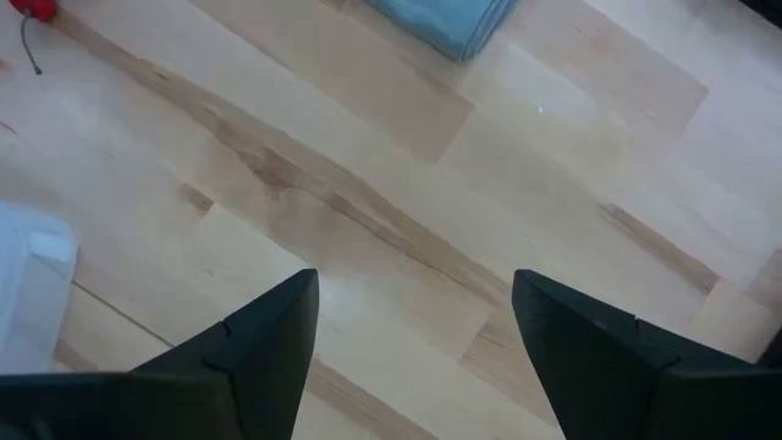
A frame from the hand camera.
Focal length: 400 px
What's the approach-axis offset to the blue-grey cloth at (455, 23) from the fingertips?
0.143 m.
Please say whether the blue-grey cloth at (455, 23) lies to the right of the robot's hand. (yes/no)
Yes.
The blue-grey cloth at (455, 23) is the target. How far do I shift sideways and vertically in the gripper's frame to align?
0.025 m to the right, then 0.079 m up.
